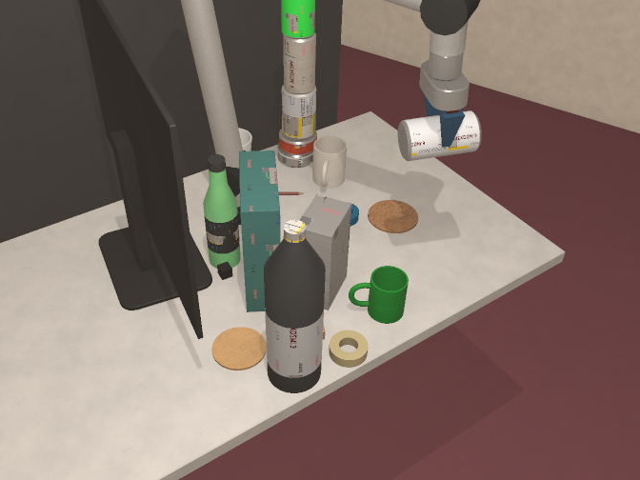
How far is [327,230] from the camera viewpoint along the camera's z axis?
1.152m

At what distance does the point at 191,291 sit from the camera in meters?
0.998

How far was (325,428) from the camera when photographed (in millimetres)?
2144

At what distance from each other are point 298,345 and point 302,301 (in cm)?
9.3

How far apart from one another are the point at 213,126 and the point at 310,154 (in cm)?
31.9

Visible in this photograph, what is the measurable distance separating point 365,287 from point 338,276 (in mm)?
69

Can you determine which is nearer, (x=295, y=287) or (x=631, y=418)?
(x=295, y=287)

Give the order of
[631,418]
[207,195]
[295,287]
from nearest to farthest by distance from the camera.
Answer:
[295,287], [207,195], [631,418]

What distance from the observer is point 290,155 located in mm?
1557

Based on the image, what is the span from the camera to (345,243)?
4.064 ft

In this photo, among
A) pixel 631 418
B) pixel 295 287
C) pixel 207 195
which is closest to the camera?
pixel 295 287

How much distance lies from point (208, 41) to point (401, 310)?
57.1cm

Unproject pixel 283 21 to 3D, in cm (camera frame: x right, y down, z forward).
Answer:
(-7.2, -42.8, 137.7)

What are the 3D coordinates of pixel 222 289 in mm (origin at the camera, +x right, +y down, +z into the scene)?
(-179, 90, 1289)

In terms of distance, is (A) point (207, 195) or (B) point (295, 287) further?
(A) point (207, 195)

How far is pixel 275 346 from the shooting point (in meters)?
1.058

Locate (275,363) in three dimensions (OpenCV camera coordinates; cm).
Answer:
(-6.8, 19.0, 108.5)

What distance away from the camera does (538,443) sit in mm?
2122

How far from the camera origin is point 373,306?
1223mm

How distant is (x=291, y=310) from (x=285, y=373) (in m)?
0.148

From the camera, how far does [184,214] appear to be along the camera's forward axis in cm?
90.6

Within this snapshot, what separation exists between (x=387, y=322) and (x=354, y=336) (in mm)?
78
